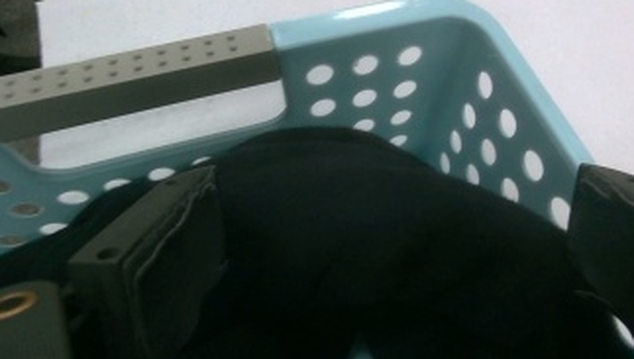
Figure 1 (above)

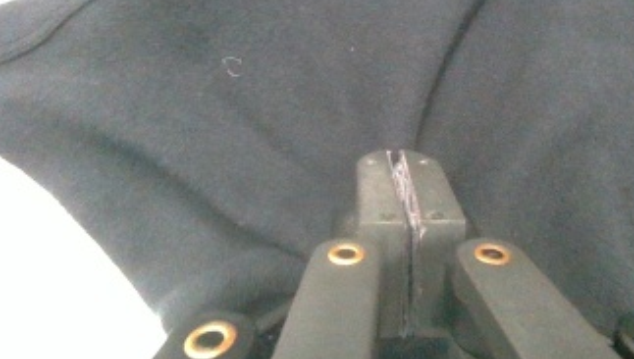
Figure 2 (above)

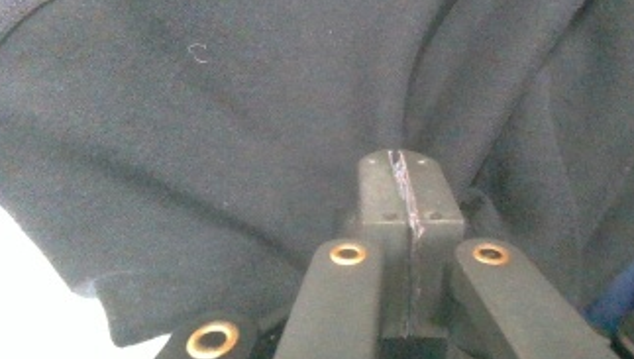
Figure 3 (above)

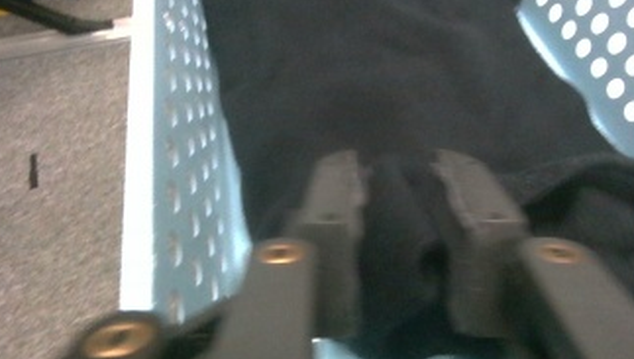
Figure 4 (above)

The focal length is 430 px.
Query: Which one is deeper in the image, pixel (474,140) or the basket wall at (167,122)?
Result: pixel (474,140)
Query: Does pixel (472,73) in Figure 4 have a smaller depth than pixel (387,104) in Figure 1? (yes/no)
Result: no
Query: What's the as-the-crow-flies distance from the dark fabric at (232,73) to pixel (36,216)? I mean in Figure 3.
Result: 72 mm
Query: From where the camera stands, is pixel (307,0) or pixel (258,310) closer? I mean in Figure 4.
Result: pixel (258,310)
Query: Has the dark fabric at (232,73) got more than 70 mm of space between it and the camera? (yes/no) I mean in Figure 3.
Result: yes
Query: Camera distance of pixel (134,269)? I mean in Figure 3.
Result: 123 mm
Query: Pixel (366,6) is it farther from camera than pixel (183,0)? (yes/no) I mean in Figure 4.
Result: yes
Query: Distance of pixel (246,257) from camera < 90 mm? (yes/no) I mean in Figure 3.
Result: no
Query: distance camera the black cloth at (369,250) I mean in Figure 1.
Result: 117 mm
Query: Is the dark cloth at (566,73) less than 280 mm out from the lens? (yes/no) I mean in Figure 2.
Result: yes
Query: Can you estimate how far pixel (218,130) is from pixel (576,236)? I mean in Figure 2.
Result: 109 mm
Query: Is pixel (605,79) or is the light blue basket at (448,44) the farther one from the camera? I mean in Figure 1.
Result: pixel (605,79)
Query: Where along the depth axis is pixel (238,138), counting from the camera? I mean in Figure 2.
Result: 136 mm
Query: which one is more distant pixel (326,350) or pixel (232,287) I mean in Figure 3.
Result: pixel (232,287)
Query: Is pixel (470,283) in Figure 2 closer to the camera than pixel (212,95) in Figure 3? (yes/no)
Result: yes
